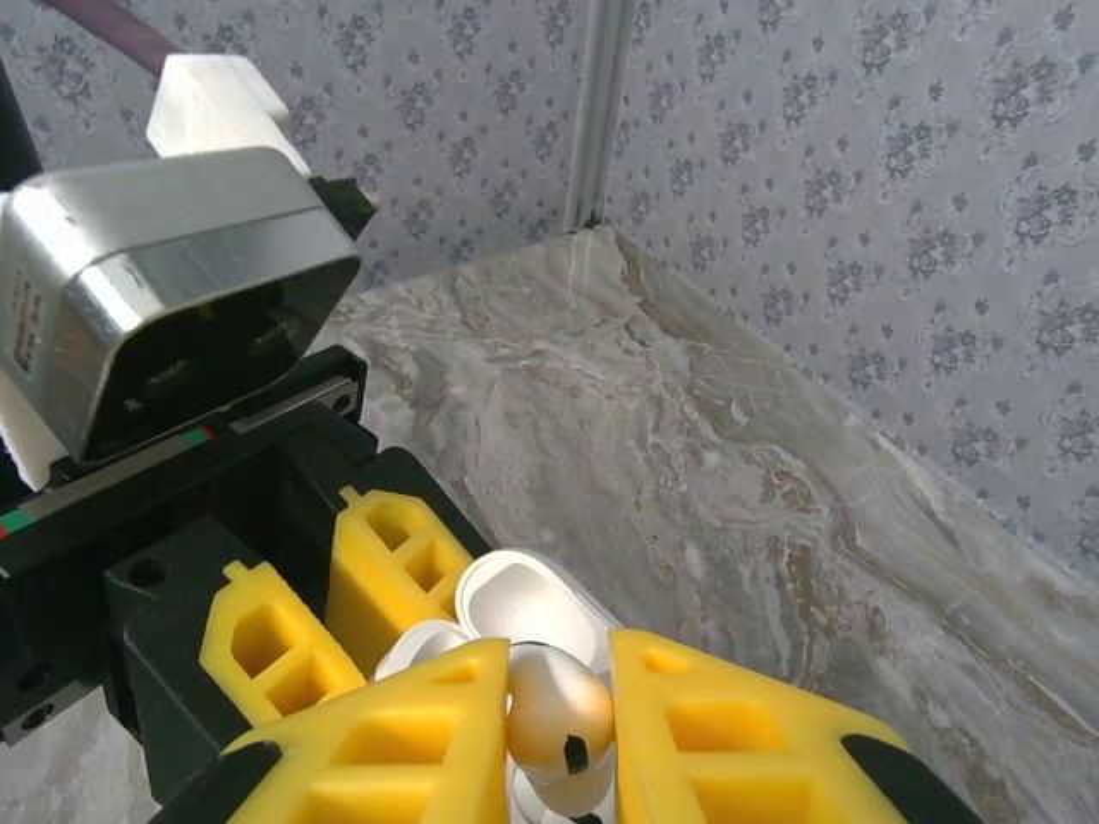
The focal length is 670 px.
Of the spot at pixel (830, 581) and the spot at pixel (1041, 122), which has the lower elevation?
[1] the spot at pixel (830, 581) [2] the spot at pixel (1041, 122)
1

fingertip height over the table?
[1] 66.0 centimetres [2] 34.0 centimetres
2

